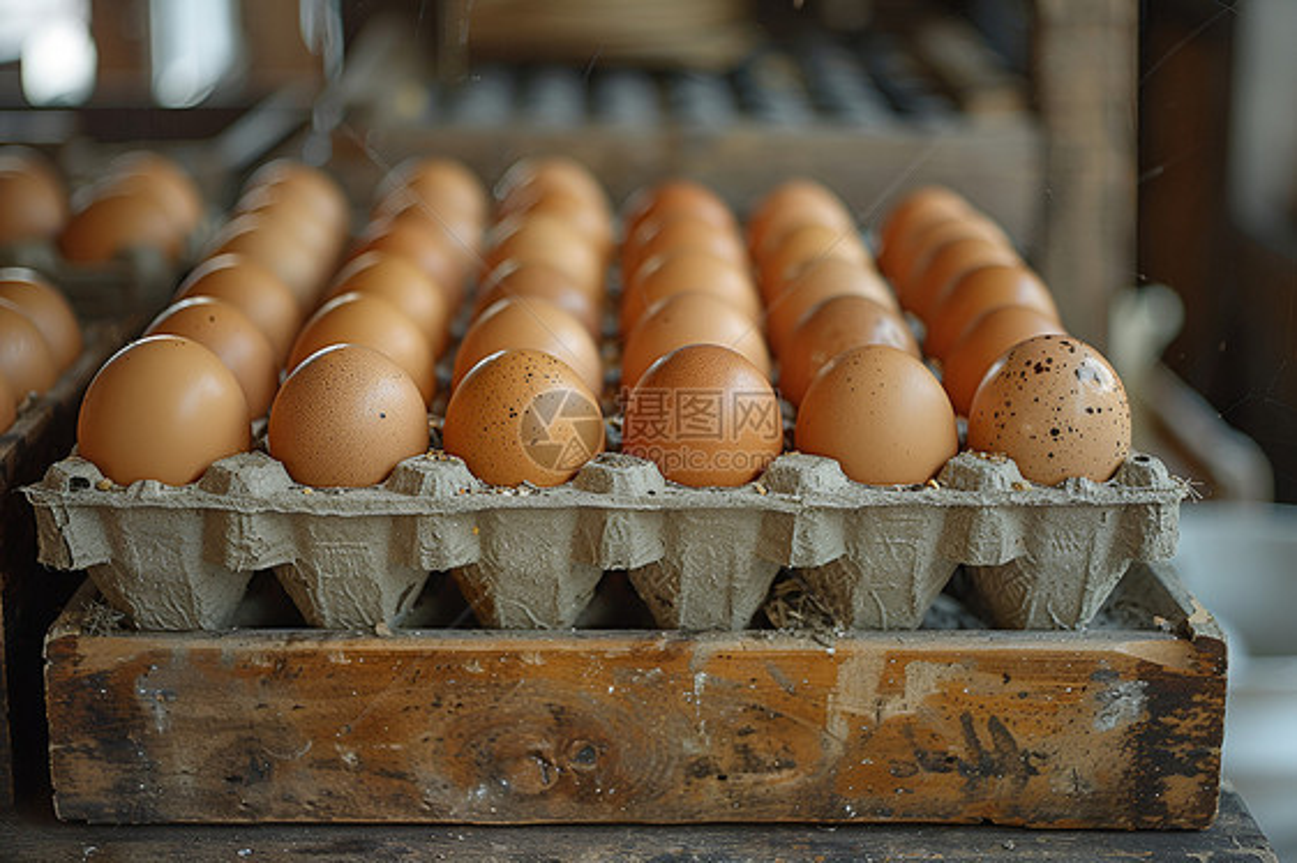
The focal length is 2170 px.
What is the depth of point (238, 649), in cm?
57.1
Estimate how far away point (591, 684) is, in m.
0.573
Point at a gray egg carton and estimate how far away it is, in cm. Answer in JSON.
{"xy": [598, 536], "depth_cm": 57.3}
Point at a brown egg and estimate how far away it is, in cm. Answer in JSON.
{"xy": [162, 414], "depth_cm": 57.6}
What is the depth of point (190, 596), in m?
0.580
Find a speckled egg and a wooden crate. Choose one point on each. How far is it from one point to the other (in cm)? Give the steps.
Speckled egg: at (522, 421), depth ≈ 58.0 cm
Wooden crate: at (647, 723), depth ≈ 57.4 cm
Offset across the image ≈ 8.7 cm
Depth offset = 58.0 − 57.4 = 0.6 cm
Total distance = √(offset across the image² + depth offset²) = √(8.7² + 0.6²) = 8.7 cm
